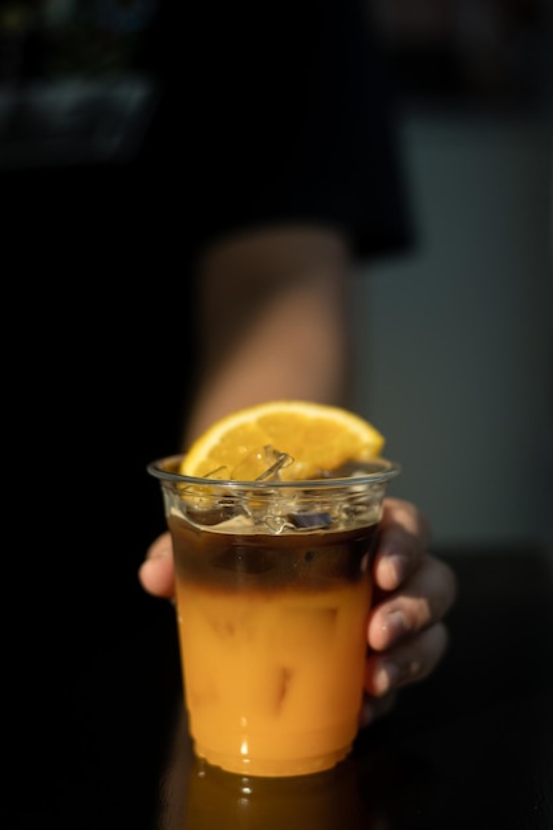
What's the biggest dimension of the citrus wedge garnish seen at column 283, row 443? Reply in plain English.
Lengthwise, the citrus wedge garnish seen at column 283, row 443 comes in at around 7.5cm.
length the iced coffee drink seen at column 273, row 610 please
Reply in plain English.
The object referred to as the iced coffee drink seen at column 273, row 610 is roughly 11.7cm long.
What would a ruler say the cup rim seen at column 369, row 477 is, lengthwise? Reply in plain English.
Measured along its longest side, the cup rim seen at column 369, row 477 is about 9.2cm.
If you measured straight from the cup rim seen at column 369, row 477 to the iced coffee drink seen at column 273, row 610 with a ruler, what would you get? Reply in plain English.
A straight line from the cup rim seen at column 369, row 477 to the iced coffee drink seen at column 273, row 610 would be 6.0cm long.
